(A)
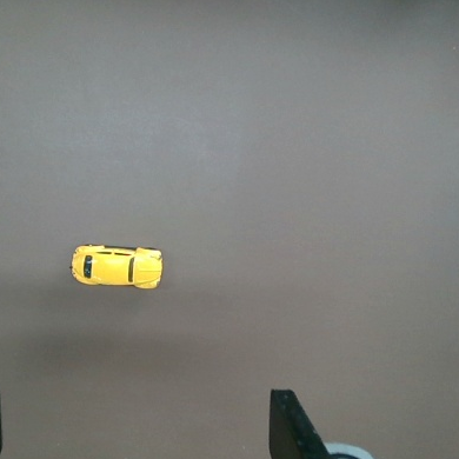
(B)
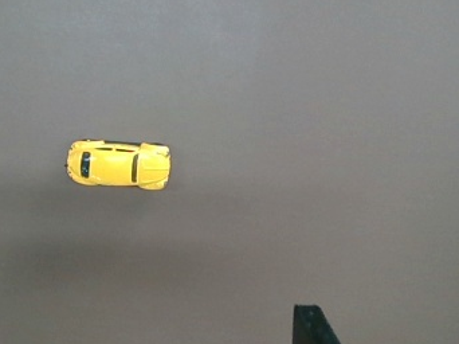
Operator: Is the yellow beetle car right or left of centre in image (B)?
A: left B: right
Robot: A
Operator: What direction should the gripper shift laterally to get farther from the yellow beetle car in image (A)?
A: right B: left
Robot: A
